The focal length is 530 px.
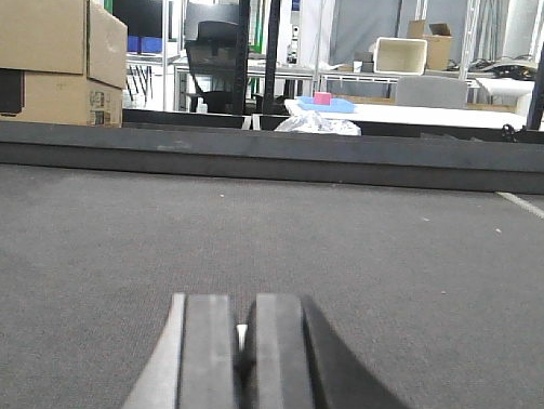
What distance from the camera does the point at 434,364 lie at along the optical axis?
0.421 m

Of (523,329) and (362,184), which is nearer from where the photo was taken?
(523,329)

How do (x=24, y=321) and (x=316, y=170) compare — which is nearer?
(x=24, y=321)

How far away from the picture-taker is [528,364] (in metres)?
0.434

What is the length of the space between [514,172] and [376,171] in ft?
0.791

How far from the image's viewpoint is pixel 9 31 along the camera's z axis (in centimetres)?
85.8

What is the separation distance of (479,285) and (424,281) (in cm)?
5.7

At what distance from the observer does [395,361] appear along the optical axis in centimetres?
41.7

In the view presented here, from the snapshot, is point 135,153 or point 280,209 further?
point 135,153

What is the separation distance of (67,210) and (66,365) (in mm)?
354

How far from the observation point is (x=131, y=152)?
2.913ft

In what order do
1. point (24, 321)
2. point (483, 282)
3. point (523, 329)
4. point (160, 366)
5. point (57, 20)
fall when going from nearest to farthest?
point (160, 366), point (24, 321), point (523, 329), point (483, 282), point (57, 20)

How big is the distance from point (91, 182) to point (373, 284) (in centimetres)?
48.7

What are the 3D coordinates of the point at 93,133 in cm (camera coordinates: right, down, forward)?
(-29.7, -11.8, 87.4)

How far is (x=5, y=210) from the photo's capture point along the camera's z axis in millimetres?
676

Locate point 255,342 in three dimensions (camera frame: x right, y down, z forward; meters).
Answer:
(-0.003, 0.025, 0.096)

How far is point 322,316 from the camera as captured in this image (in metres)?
0.112

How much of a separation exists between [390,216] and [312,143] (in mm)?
203

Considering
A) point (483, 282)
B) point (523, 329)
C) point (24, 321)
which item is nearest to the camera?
point (24, 321)

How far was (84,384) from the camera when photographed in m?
0.358

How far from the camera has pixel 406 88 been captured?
2617 mm

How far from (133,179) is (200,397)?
0.809 metres

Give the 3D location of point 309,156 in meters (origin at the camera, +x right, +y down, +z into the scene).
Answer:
(0.063, -0.081, 0.900)
